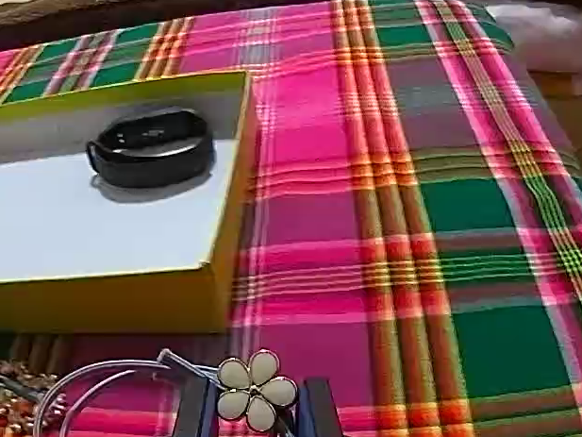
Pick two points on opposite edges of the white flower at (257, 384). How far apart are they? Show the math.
True size: about 1.7 cm
Edges: (257, 351), (257, 431)
Size in the image = 431 - 351 = 80 px
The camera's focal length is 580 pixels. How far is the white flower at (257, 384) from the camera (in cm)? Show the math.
Distance from the camera = focal length * true size / size in the image = 580 * 1.7 / 80 = 12.3 cm
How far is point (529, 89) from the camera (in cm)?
30.1
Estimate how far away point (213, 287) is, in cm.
19.5
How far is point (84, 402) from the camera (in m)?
0.196
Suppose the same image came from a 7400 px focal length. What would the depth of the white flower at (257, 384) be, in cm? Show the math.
Distance from the camera = focal length * true size / size in the image = 7400 * 1.7 / 80 = 157.2 cm
